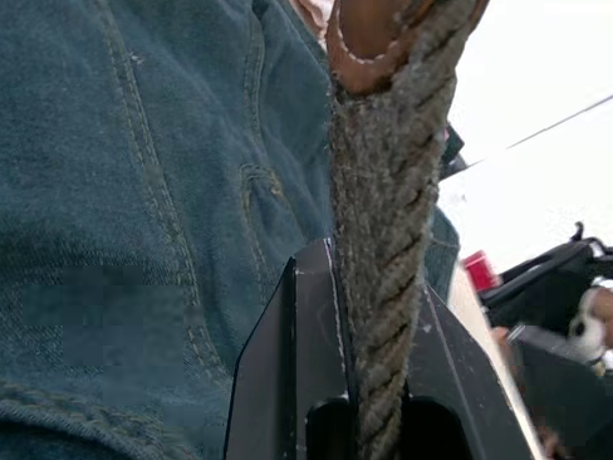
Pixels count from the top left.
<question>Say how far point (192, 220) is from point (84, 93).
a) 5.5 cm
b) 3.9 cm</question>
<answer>a) 5.5 cm</answer>
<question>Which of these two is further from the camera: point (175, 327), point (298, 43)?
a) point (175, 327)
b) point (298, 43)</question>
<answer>b) point (298, 43)</answer>
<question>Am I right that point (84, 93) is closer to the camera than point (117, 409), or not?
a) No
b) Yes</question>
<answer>a) No</answer>
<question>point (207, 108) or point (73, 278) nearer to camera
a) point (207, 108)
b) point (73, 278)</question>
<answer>b) point (73, 278)</answer>
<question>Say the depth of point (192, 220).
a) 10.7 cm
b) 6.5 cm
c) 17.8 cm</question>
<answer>c) 17.8 cm</answer>
